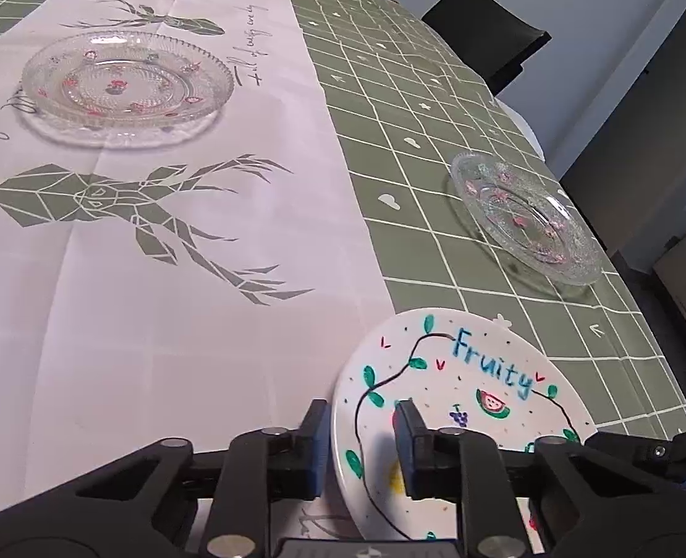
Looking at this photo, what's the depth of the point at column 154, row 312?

17.4 cm.

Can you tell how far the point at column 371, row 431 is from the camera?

Roughly 16.2 cm from the viewpoint.

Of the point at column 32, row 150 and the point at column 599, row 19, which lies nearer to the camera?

The nearer one is the point at column 32, row 150.

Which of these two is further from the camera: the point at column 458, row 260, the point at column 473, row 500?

The point at column 458, row 260 is the farther one.

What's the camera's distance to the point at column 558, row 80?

Its depth is about 128.1 cm.

